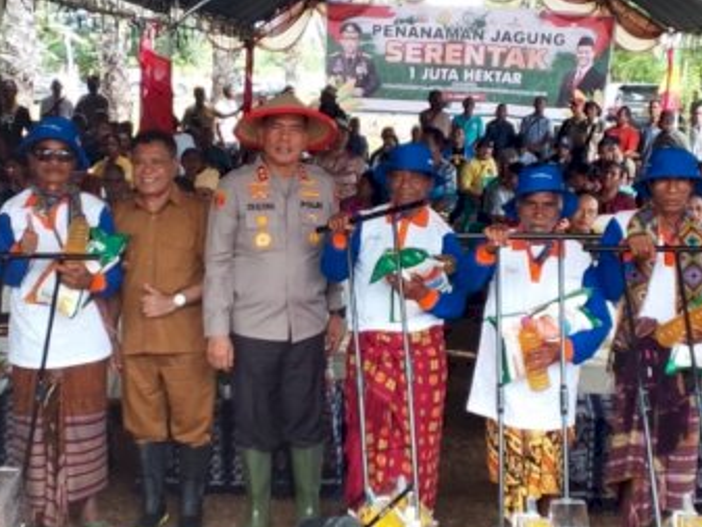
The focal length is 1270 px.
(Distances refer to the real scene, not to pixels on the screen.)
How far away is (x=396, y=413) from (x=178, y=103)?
1068 inches

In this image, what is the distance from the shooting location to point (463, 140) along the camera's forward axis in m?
15.2

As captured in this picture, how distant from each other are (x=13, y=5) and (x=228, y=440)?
44.0 ft

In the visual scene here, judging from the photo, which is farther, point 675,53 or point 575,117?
point 675,53

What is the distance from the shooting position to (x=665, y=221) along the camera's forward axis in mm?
4340

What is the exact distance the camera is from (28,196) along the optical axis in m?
4.72

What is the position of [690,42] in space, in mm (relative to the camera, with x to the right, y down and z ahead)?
(4803, -3121, 18043)

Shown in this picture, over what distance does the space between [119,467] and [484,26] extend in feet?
44.6

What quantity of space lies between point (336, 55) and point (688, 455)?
48.4ft

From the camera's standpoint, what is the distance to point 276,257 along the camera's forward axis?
184 inches

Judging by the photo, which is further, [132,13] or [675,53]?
[675,53]

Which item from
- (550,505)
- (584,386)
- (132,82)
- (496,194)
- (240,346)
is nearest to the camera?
(550,505)

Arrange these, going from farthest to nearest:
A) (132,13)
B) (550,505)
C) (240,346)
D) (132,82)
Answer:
(132,82) > (132,13) > (240,346) > (550,505)

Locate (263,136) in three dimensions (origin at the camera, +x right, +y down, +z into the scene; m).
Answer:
(-0.32, -0.47, 4.71)

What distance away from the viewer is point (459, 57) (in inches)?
733

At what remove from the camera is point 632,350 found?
441cm

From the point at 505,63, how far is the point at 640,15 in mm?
2189

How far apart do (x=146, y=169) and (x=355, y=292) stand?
90cm

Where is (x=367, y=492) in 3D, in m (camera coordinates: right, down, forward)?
(0.06, 0.77, 4.26)

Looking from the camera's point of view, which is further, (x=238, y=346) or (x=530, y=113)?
(x=530, y=113)

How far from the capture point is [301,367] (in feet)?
15.7

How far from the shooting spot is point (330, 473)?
18.6 ft

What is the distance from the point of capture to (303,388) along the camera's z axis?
482 cm
